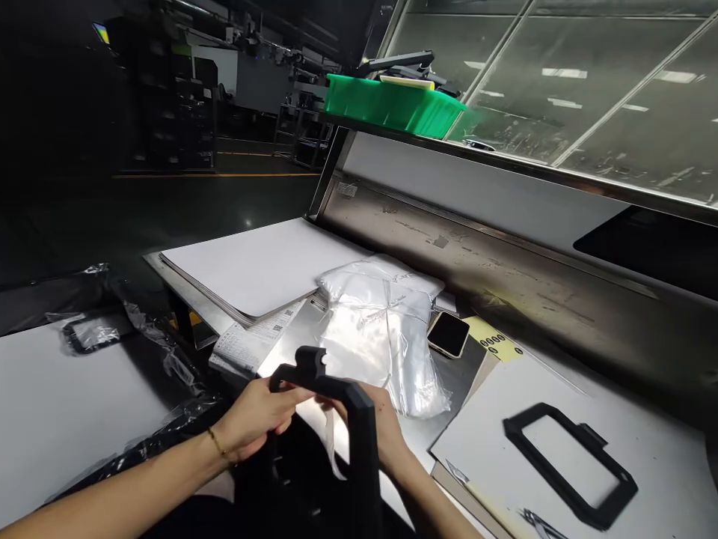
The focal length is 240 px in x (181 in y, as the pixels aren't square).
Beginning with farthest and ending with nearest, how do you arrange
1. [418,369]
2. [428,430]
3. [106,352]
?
[106,352] > [418,369] > [428,430]

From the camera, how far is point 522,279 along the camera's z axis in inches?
25.90

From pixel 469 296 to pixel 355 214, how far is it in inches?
18.32

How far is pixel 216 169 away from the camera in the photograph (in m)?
2.942

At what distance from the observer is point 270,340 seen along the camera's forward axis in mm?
404

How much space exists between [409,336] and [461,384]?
0.135 meters

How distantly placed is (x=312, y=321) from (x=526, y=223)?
1.800 ft

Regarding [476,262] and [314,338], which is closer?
[314,338]

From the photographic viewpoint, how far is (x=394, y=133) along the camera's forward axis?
447 mm

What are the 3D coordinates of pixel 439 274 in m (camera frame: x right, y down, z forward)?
(0.224, 0.016, 0.750)

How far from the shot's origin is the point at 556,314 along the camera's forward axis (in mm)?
667

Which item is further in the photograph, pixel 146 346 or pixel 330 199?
pixel 330 199

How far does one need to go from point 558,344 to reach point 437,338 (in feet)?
1.134

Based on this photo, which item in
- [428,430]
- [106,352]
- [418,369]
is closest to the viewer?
[428,430]

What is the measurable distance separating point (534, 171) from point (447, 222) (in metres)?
0.263

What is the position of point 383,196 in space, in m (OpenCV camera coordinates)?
(0.065, -0.283, 0.711)

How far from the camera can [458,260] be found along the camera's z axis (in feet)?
2.283

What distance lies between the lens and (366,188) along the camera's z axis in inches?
28.51

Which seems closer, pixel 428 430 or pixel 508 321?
pixel 428 430

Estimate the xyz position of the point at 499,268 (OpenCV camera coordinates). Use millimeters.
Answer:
(335, -5, 665)

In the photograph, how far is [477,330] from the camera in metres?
0.645

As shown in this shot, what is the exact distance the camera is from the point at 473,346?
593 millimetres

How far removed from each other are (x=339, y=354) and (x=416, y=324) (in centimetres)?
18.9
